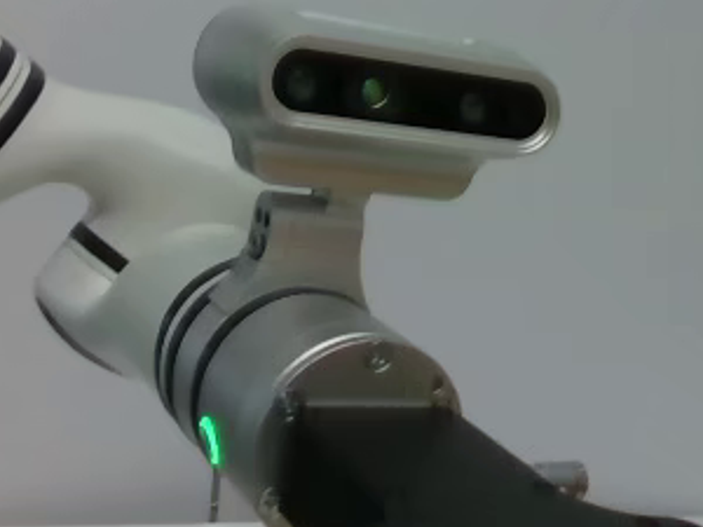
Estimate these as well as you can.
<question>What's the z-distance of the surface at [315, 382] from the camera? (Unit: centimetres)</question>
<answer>36.7 centimetres.</answer>
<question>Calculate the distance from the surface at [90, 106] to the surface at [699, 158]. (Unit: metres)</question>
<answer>0.480 metres.</answer>
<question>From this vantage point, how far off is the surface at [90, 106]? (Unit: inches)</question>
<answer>19.8 inches.</answer>
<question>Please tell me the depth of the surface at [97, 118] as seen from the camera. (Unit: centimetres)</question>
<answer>49.9 centimetres.</answer>
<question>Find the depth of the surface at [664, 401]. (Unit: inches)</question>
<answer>35.2 inches.</answer>
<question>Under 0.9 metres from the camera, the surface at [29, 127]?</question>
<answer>Yep.</answer>
